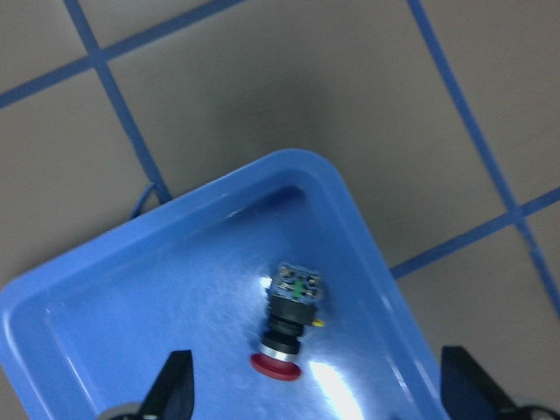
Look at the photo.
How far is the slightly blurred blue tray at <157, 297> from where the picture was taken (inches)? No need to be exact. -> Depth: 11 inches.
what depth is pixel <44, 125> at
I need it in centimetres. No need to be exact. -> 29 centimetres or so.
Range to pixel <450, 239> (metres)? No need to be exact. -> Looks like 0.30 metres.
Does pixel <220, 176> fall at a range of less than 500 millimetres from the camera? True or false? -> True.
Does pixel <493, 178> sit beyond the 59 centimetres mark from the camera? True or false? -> False.
